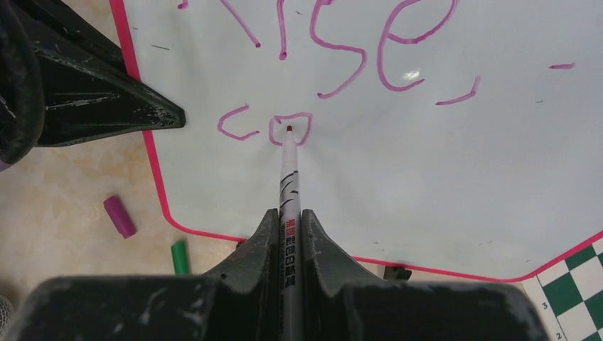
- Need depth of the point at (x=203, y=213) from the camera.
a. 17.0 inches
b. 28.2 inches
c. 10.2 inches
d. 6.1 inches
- c.
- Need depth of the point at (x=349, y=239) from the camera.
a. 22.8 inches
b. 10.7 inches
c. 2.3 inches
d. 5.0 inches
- b.
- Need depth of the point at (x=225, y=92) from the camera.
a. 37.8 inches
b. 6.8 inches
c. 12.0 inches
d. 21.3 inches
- b.
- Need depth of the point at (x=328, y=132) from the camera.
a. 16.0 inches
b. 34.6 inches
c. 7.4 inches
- c.
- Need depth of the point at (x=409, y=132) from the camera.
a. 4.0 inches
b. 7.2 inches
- b.
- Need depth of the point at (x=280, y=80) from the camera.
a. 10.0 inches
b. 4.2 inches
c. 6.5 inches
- c.
